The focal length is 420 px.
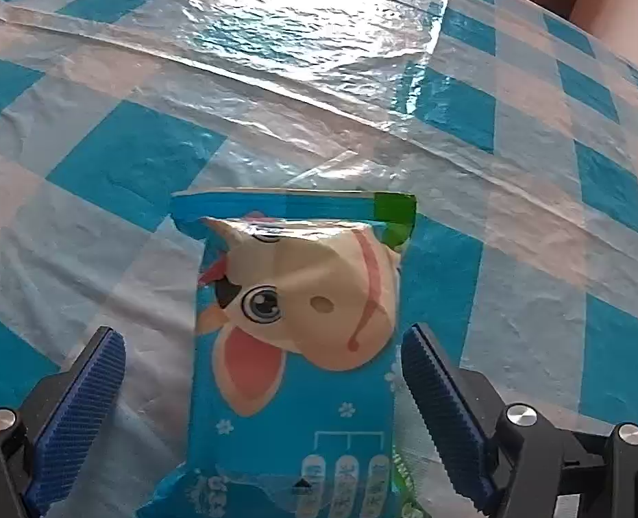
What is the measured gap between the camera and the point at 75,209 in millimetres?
135

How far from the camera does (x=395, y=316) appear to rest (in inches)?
3.89

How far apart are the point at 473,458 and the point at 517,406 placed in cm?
1.4

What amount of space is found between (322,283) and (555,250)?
0.12 metres

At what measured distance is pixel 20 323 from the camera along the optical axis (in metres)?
0.11

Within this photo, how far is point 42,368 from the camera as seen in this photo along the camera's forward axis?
0.10m

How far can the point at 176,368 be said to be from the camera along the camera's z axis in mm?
116

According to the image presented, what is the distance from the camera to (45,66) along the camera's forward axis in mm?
173

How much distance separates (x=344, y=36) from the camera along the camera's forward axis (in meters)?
0.22

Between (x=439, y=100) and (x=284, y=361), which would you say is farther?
(x=439, y=100)

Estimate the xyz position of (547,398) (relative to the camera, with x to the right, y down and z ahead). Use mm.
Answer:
(83, 51, 131)

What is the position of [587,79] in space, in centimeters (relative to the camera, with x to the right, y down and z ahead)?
(22.4, -13.6, 26.9)

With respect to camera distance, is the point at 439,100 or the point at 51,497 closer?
the point at 51,497

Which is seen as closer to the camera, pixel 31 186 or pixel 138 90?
pixel 31 186

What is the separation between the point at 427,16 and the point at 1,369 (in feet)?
1.05

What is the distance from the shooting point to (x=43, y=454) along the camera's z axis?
0.193 feet

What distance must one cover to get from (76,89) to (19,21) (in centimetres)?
11.0

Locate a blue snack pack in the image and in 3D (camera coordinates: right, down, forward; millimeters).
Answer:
[304, 384], at (-3, 27, 89)
